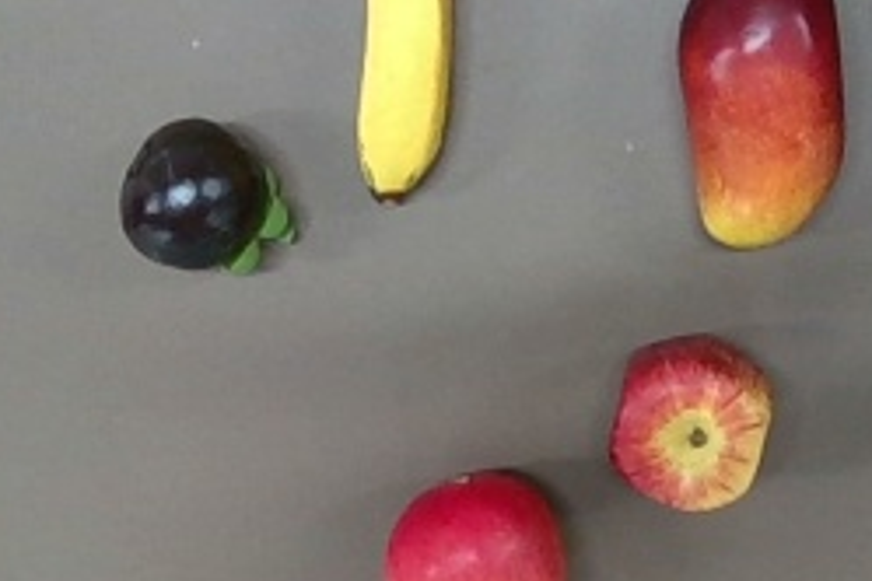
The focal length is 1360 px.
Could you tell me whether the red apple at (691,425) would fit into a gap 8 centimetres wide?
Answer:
Yes.
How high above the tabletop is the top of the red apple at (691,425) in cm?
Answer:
6.1 centimetres.
